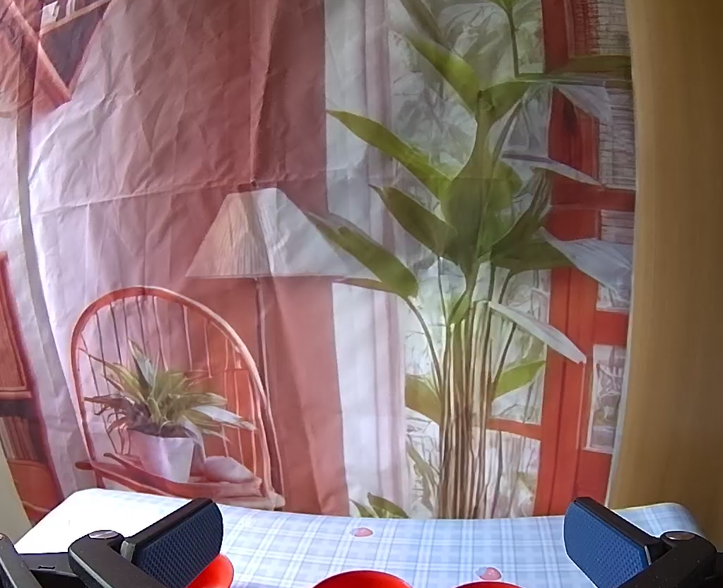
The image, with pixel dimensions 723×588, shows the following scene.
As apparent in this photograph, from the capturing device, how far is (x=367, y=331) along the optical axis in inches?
28.03

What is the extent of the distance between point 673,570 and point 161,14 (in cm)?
87.3

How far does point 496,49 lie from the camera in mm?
596

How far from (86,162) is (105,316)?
263mm

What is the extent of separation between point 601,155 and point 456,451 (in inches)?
17.55

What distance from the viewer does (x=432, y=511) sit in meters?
0.743

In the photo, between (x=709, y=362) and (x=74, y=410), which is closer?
(x=709, y=362)

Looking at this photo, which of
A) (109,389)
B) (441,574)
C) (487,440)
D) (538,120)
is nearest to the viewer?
(441,574)

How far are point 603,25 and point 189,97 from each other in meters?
0.566

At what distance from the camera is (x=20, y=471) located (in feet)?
3.261

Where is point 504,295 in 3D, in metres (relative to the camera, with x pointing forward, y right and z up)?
(0.654, 0.180, 0.001)

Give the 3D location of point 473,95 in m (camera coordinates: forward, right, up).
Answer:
(0.615, 0.134, 0.249)

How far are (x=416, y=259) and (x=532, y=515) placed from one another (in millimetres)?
400

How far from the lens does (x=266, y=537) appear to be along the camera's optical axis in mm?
643

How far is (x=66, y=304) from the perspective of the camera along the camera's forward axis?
2.776 ft

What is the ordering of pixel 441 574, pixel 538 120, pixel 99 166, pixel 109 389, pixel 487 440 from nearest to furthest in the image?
pixel 441 574 → pixel 538 120 → pixel 487 440 → pixel 99 166 → pixel 109 389

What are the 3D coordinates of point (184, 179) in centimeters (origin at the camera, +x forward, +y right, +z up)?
(73.6, -25.8, 17.2)

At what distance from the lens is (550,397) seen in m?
0.659

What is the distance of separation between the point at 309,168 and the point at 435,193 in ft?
0.545

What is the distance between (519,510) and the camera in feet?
2.275

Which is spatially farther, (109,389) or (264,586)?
(109,389)

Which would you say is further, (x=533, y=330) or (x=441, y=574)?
(x=533, y=330)

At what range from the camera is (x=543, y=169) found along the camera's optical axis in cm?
61.1
